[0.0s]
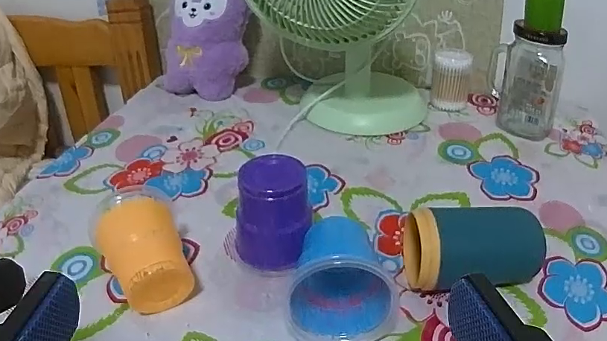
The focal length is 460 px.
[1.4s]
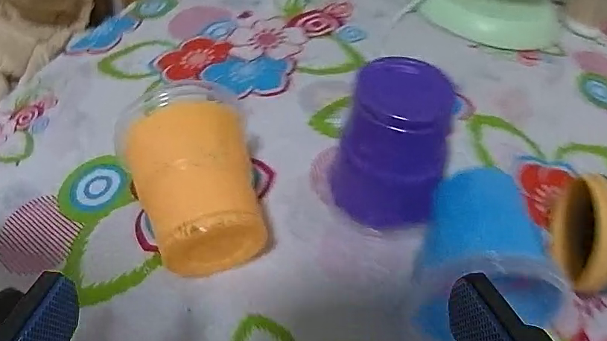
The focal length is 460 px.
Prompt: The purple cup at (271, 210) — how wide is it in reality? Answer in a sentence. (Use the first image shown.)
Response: From the image, the width of the purple cup at (271, 210) is estimated at 5.8 centimeters.

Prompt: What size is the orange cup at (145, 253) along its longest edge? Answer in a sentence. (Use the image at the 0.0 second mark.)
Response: Judging from the image, the orange cup at (145, 253) is about 9.3 centimeters long.

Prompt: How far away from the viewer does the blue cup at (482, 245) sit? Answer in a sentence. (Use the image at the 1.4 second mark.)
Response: The photo places the blue cup at (482, 245) at a depth of 16.1 centimeters.

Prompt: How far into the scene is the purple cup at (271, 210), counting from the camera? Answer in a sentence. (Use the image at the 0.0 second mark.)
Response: The distance between the lens and the purple cup at (271, 210) is 33.5 centimeters.

